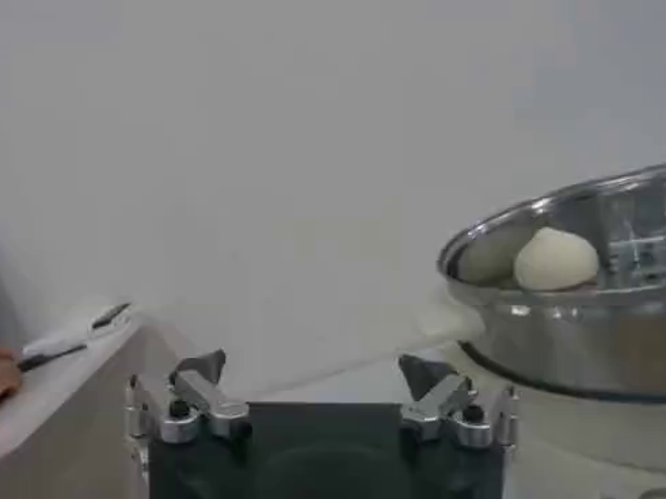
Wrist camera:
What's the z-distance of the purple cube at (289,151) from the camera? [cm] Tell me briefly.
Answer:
I can't spot any purple cube.
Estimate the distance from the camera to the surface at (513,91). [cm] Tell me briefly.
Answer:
The surface at (513,91) sits 65.1 cm from the camera.
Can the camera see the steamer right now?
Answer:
Yes
